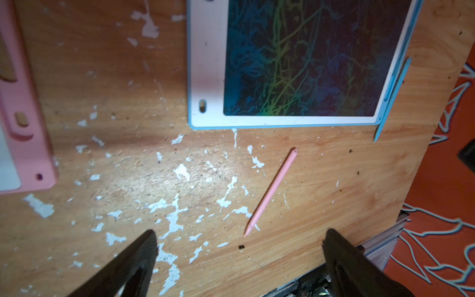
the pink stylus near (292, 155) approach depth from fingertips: 10.8 cm
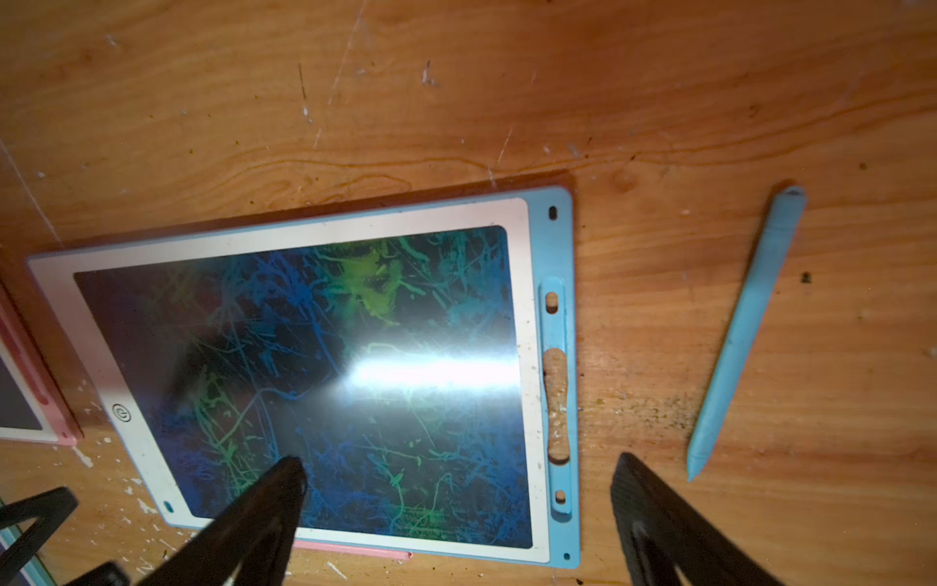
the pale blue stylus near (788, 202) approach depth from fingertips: 4.8 cm
